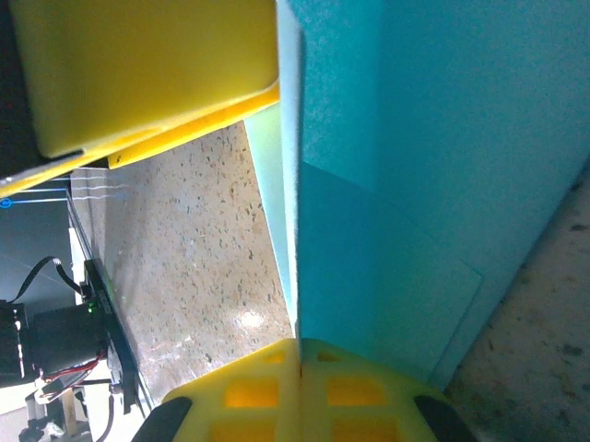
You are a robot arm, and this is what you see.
Prompt: From where the camera is, is the spot at <230, 284> the more distant one compared to the spot at <463, 391>? Format: JSON
Response: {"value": true}

Prompt: Which of the spot at <357, 149> or the spot at <30, 206> is the shorter distance from the camera? Format: JSON
Response: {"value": "spot at <357, 149>"}

Prompt: Does the camera see the spot at <249, 254> from a shorter distance than the spot at <144, 389>? Format: JSON
Response: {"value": true}

Prompt: Not the pixel distance, the real one: how far is the spot at <30, 206> from the spot at <230, 284>? Measure in millimetres. Format: JSON
Response: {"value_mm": 608}

Prompt: how far away is the spot at <124, 204> from the camera in this shot
Measure in millimetres. Format: JSON
Response: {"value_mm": 282}

Prompt: What's the length of the vector from the spot at <463, 391> to the spot at <357, 149>? Measure in millimetres. Format: JSON
Response: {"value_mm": 55}

Prompt: Between the spot at <144, 389> and the spot at <249, 254>, what's the distance? Measure in millimetres. Format: JSON
Response: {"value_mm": 249}

